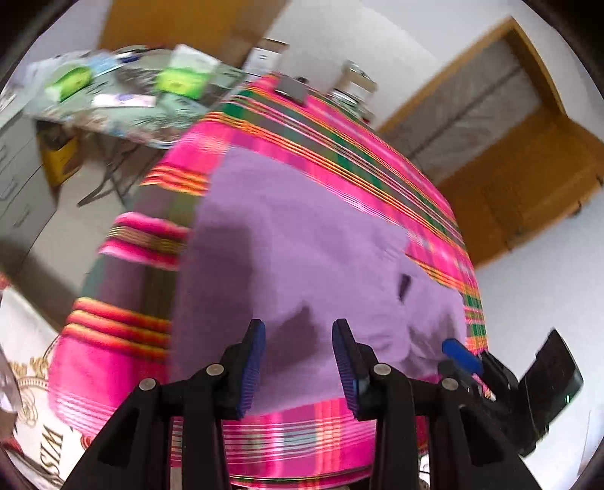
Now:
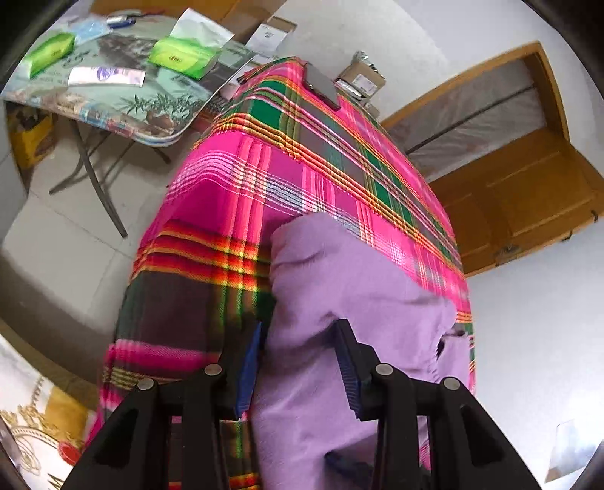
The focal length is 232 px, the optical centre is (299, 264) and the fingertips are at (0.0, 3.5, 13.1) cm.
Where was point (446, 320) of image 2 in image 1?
[390, 238]
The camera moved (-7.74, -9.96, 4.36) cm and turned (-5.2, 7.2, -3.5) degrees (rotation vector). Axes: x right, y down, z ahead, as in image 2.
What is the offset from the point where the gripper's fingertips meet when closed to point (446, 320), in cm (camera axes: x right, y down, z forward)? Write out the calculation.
Same point in image 1: (390, 238)
Lens distortion: too large to triangulate
Estimated depth ≈ 19.2 cm
Right of the camera ≈ 14.6 cm
Down from the camera ≈ 5.7 cm
From the fingertips = (right, down, depth) - fingertips = (14.6, 5.7, 19.2) - (0.0, 3.5, 13.1) = (14.6, 2.2, 6.1) cm
Between the fingers? no
